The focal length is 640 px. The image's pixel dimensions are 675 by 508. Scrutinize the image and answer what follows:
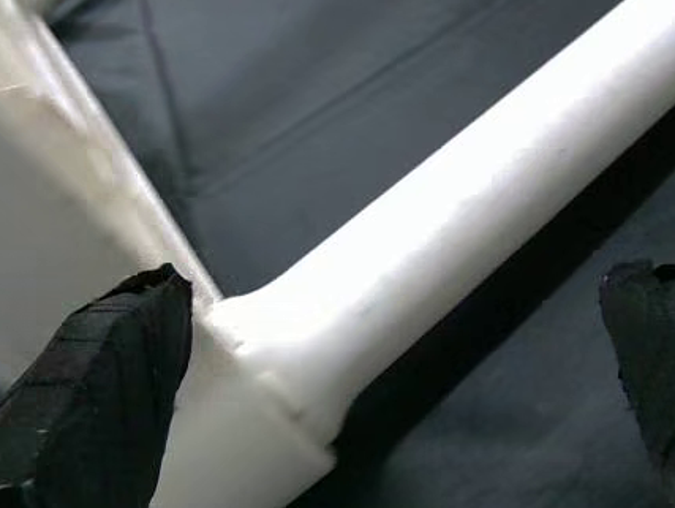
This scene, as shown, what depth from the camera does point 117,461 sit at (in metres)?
0.08

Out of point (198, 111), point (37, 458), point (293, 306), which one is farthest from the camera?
point (198, 111)

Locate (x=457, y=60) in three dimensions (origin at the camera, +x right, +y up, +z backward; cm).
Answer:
(5.1, 8.2, -26.5)

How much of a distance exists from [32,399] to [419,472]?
0.399ft

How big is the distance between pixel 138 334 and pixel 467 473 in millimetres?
108

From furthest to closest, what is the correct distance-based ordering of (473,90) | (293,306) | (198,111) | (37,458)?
1. (198,111)
2. (473,90)
3. (293,306)
4. (37,458)

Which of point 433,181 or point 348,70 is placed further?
point 348,70

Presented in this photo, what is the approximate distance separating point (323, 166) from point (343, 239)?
0.360ft

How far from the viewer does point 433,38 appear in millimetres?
281

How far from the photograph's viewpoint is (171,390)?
96 mm

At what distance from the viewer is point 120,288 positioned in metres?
0.09

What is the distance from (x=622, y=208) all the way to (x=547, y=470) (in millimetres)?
78

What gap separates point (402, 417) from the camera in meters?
0.18

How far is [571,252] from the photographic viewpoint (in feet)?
0.60

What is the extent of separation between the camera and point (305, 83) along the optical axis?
30.9cm

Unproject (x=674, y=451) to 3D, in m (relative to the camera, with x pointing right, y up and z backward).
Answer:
(0.044, -0.026, -0.084)

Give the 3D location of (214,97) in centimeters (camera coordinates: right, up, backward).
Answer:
(-6.8, 8.6, -34.4)

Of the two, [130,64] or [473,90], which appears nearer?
[473,90]

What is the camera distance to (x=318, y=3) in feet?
1.15

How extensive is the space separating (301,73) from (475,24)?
0.09m

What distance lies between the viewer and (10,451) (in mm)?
62

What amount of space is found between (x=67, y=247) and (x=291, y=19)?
0.931 feet

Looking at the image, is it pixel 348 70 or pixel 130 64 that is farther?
pixel 130 64
